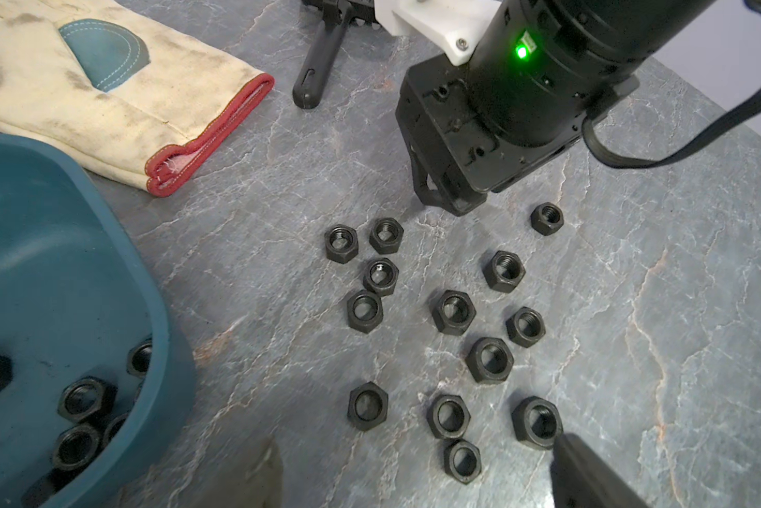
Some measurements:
After mirroring the image top-to-bottom, is the glove at (64, 70) on the right or left side?
Answer: left
Which way, left or right, should a helper shove the glove at (64, 70), as seen by the camera, so the gap between it and the gripper shrinks?
Answer: right
If we cropped this photo down to only its right half, would the part of the teal storage box at (33, 286) still be in it?
Answer: no
